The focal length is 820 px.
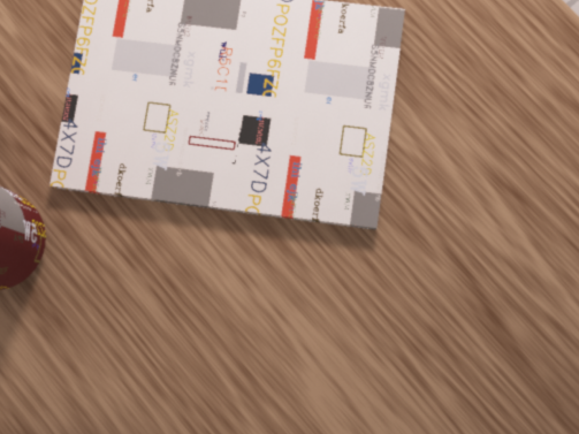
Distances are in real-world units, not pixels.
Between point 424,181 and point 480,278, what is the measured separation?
0.074 m

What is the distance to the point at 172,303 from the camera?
0.548m

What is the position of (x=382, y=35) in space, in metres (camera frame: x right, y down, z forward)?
(0.063, -0.124, 0.558)

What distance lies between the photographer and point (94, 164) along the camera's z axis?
0.558m

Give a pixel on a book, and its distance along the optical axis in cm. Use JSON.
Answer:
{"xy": [230, 100], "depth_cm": 55.8}

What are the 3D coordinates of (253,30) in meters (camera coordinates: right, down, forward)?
(-0.024, -0.128, 0.565)

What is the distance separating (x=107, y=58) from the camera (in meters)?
0.569

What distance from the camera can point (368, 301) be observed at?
539 mm

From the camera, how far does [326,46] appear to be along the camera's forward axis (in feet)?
1.836

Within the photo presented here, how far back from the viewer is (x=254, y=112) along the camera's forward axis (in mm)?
556

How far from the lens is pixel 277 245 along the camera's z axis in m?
0.550

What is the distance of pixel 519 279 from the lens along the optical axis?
0.535 m
